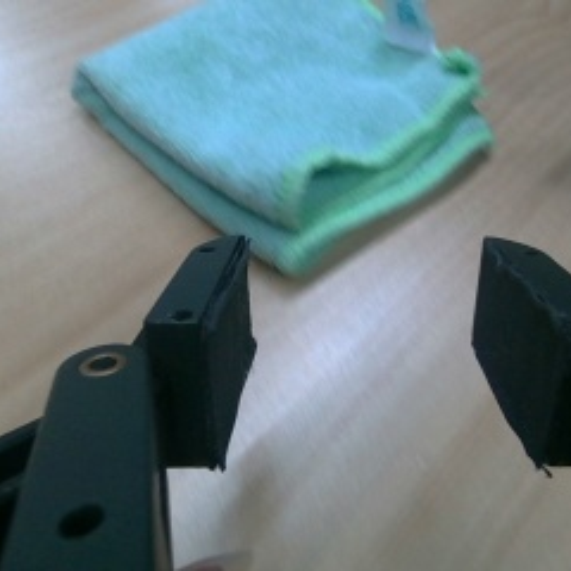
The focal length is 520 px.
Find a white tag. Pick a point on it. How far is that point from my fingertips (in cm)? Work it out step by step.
Where the fingertips would meet: at (353, 263), depth ~ 10.8 cm
White tag: at (410, 32), depth ~ 21.5 cm
Ahead = object depth - fingertip depth = 21.5 - 10.8 = 10.7 cm
Right of the fingertips ~ 2.9 cm
Down from the fingertips ~ -10.2 cm
Total distance = sqrt(ahead**2 + right**2 + down**2) = sqrt(10.7**2 + 2.9**2 + (-10.2)**2) = 15.1 cm
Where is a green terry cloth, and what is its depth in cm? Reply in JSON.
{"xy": [298, 124], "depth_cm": 18.4}
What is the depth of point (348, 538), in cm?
12.6
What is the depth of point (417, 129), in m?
0.19
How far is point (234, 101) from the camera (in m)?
0.19
